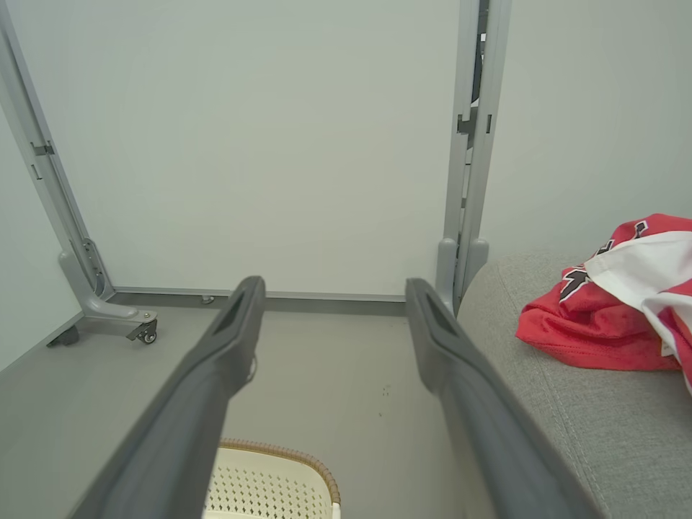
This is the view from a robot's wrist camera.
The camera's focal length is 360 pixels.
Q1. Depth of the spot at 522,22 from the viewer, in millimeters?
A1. About 626 millimeters from the camera.

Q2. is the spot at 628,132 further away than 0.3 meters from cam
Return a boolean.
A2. True

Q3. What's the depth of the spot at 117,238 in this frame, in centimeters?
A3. Maybe 92.8 centimeters.

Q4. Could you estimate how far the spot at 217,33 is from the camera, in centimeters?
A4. About 67.9 centimeters from the camera.

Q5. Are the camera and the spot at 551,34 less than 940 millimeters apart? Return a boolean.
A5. True

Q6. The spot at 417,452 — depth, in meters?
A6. About 0.610 meters.

